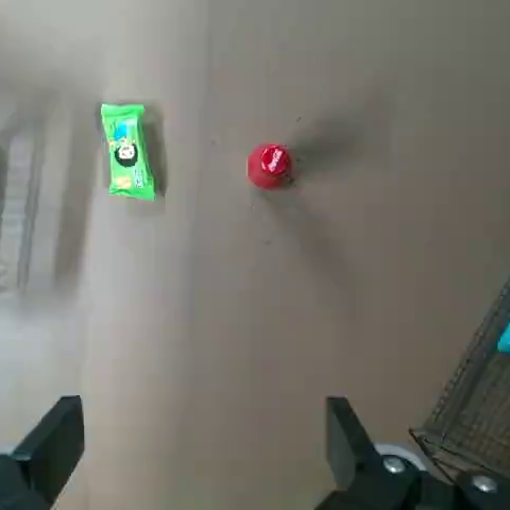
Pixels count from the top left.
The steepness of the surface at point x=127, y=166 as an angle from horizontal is 5°.
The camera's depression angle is 83°.
